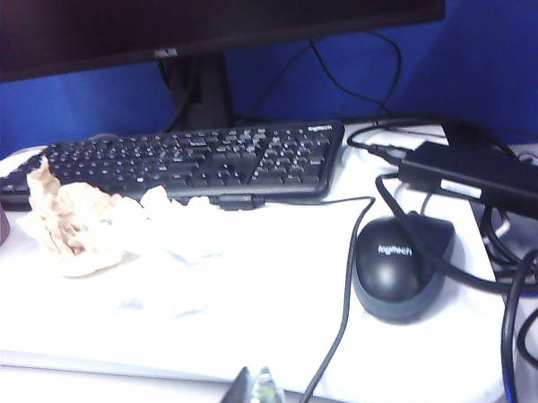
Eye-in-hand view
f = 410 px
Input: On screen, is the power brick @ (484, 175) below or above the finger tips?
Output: Above.
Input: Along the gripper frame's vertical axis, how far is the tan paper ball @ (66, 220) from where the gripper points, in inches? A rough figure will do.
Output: Down 4 inches.
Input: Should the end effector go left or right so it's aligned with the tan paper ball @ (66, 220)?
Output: Left.
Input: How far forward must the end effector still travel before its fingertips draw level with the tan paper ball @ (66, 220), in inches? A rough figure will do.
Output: 9 inches.
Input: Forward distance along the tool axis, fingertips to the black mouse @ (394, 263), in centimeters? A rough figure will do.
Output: 13 centimeters.
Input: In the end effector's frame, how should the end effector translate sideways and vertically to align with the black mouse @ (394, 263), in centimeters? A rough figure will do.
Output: Right 7 centimeters; down 7 centimeters.
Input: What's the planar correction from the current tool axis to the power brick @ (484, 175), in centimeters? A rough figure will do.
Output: Right 17 centimeters; down 7 centimeters.
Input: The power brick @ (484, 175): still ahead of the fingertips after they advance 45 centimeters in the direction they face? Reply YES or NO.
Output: NO.
